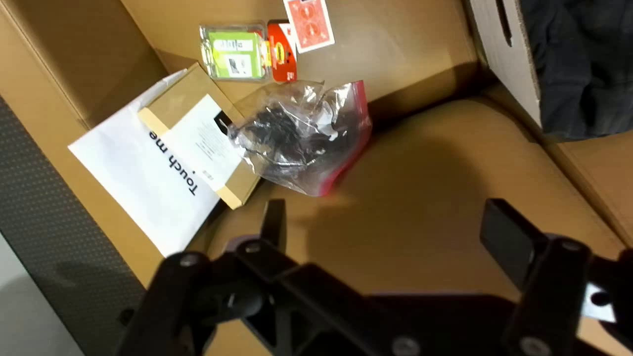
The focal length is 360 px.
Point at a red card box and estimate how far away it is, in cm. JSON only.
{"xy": [310, 24], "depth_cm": 62.1}
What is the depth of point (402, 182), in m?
0.557
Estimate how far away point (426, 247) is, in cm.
44.4
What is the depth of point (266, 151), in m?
0.685
